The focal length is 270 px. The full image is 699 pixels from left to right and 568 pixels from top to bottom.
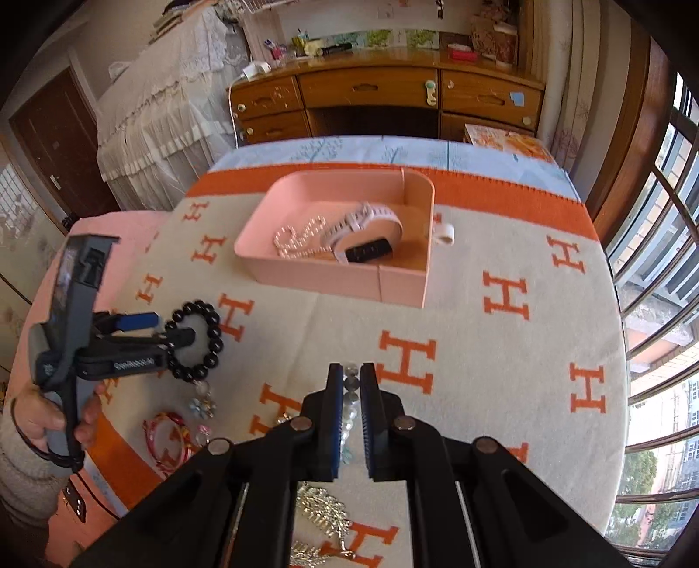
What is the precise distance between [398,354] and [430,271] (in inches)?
3.35

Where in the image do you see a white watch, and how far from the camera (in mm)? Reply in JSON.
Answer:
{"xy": [363, 223], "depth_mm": 207}

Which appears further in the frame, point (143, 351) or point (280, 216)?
point (280, 216)

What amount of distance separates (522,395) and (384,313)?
13.7 cm

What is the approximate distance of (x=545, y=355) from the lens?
0.181 metres

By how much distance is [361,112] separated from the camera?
34.71 inches

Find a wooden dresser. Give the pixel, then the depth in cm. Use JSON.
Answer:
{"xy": [385, 101], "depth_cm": 71.7}

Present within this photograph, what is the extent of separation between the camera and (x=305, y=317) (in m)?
0.237

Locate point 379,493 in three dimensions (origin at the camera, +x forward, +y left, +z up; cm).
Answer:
(15.4, -2.1, -13.7)

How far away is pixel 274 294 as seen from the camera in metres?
0.255

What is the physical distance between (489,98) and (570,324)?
79.3cm

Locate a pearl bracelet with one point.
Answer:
[350,393]

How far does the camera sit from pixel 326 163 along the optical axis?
0.363 m

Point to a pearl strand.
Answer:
[296, 240]

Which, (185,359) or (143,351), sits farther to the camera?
(185,359)

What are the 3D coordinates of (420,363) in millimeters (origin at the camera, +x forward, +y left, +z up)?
(200, -55, -49)

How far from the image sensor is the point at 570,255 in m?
0.222

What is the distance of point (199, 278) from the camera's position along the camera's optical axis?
28.8 centimetres

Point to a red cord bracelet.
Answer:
[167,439]

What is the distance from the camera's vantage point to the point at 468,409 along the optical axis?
0.175 meters

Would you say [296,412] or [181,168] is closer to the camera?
[296,412]

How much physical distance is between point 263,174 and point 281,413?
0.357 m

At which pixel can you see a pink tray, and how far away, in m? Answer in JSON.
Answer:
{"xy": [305, 269], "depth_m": 0.219}
